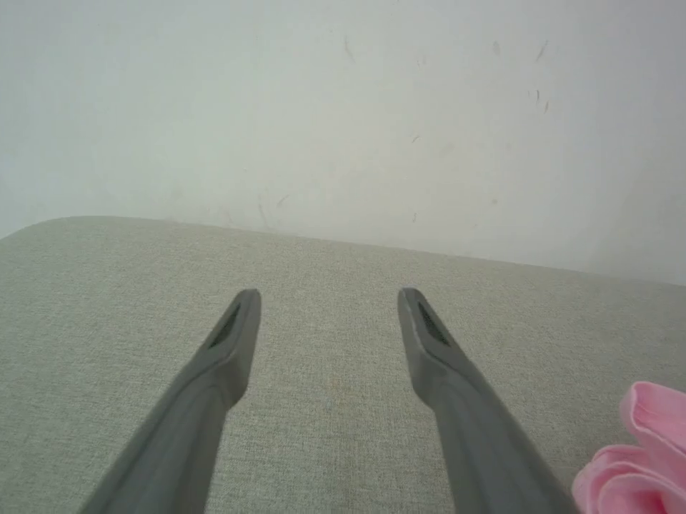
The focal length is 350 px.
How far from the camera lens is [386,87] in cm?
52.8

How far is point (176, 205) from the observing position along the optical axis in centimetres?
63.5

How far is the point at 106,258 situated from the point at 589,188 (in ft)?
2.325

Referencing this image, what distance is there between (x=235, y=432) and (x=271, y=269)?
7.68 inches

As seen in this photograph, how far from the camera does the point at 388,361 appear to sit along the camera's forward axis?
274mm

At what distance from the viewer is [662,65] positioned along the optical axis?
0.494 metres

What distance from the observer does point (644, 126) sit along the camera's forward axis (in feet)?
1.749

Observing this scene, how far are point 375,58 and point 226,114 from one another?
243 mm

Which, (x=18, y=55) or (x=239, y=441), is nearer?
(x=239, y=441)

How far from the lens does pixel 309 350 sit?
0.274 m

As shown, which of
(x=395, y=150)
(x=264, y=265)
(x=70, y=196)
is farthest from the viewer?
(x=70, y=196)

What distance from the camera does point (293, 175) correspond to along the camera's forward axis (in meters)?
0.599

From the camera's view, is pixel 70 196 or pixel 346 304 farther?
pixel 70 196

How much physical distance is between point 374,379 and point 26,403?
227mm

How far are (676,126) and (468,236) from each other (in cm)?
35.5

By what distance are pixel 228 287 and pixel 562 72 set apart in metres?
0.549

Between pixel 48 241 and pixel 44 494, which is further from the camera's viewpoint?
pixel 48 241

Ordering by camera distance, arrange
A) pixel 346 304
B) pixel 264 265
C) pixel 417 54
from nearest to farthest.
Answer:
pixel 346 304 → pixel 264 265 → pixel 417 54

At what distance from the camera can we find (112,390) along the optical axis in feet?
0.737

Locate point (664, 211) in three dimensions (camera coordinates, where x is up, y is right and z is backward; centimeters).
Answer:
(8.0, 56.3, -59.4)

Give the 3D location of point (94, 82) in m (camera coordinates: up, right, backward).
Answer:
(0.272, -0.386, -0.543)

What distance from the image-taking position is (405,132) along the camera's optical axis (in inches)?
21.92

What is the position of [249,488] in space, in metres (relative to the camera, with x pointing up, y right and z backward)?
(-0.125, -0.051, -0.182)
